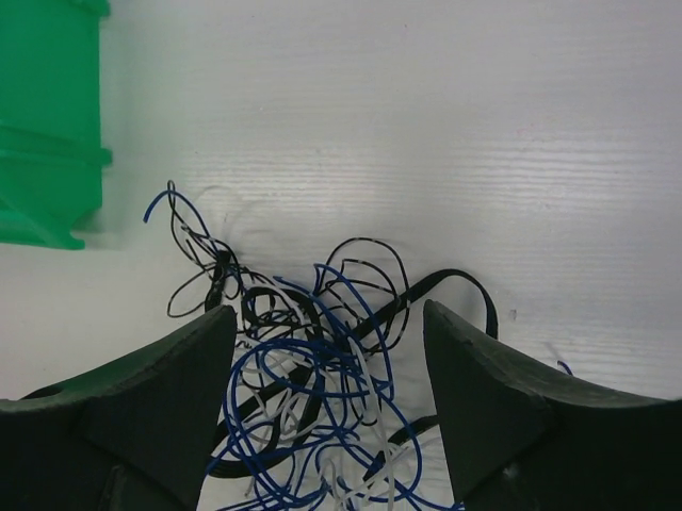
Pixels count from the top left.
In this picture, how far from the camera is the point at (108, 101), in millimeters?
257 millimeters or so.

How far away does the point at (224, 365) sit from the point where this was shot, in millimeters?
Somewhere near 131 millimeters.

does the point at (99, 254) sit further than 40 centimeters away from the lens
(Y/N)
N

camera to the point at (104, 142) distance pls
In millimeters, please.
Somewhere near 260 millimeters.

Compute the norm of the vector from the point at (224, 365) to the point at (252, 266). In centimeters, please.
About 11.8 centimeters.

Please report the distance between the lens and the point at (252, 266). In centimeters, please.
Around 24.4 centimeters.

